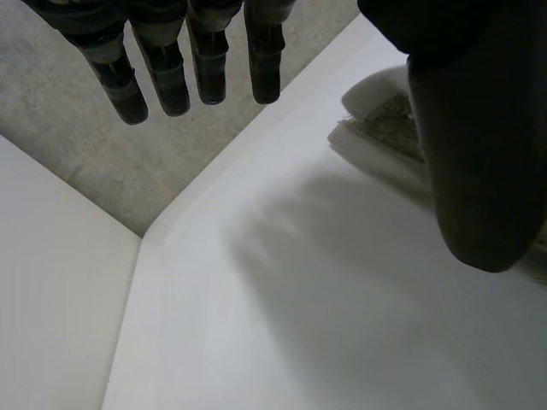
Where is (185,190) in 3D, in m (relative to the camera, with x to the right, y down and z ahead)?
(-0.144, -0.027, 0.539)

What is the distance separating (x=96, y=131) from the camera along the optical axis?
50.0 cm

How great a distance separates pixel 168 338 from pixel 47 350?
0.320 feet

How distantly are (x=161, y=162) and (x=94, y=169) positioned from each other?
0.328 ft

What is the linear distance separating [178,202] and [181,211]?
0.057 metres

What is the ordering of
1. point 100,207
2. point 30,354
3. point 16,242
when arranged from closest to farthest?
point 30,354
point 16,242
point 100,207

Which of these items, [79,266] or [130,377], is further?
[79,266]

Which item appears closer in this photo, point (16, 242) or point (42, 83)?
point (16, 242)

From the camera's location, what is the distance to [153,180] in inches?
21.45

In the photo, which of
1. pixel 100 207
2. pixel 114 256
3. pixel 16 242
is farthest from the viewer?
pixel 100 207

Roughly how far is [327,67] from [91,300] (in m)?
0.402

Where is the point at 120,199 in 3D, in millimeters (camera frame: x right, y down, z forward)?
(-249, -14, 542)

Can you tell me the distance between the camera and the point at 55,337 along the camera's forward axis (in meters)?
0.272

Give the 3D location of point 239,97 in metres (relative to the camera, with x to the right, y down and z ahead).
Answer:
(-0.055, -0.176, 0.535)

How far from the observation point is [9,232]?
0.327 metres

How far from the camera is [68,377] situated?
254 millimetres

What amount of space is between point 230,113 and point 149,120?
0.411 feet

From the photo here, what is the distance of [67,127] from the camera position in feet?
1.602

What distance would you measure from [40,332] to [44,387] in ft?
0.159

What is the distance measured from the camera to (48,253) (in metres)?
0.346

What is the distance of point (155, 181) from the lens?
546mm

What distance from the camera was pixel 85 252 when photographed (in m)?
0.397

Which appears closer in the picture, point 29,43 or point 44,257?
point 44,257
